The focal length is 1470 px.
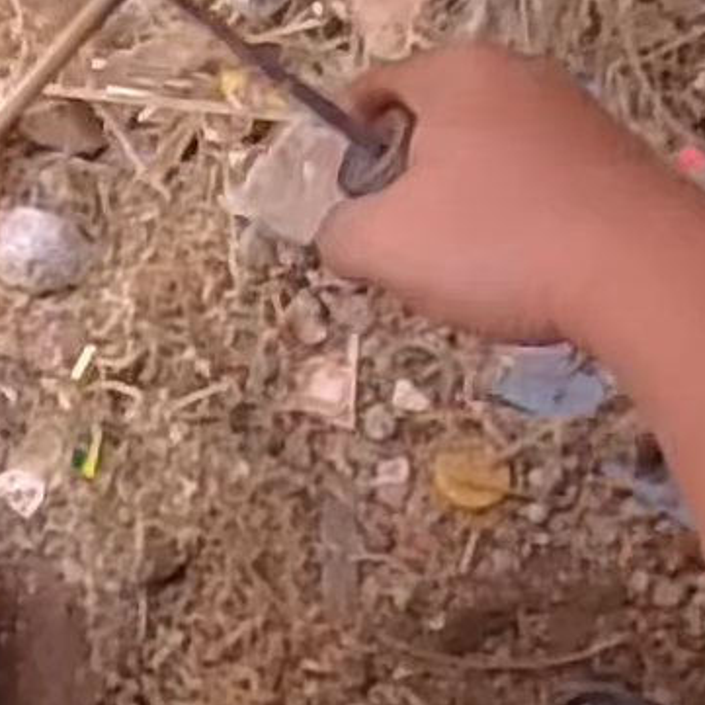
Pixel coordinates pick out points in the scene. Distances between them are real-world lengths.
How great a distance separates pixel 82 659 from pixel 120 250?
219 millimetres

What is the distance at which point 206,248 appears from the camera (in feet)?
2.663

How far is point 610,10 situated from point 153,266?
296mm

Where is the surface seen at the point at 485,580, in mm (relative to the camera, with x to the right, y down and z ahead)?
(67, 117, 772)

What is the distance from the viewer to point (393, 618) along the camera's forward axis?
77.3 cm

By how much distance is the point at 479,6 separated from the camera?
826 mm

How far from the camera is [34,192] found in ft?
2.630

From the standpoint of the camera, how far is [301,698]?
2.491ft

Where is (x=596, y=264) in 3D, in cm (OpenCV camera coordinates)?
(6.0, -2.2, 37.2)

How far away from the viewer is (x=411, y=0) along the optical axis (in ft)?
2.752

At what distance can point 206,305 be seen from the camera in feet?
2.591

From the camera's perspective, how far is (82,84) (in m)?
0.811

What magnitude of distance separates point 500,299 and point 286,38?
0.495 m

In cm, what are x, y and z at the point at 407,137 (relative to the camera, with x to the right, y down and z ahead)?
(1.5, -6.0, 41.1)

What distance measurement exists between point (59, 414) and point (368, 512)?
171 millimetres

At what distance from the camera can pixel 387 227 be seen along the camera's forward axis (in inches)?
16.06

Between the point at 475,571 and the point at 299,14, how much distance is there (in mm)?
332
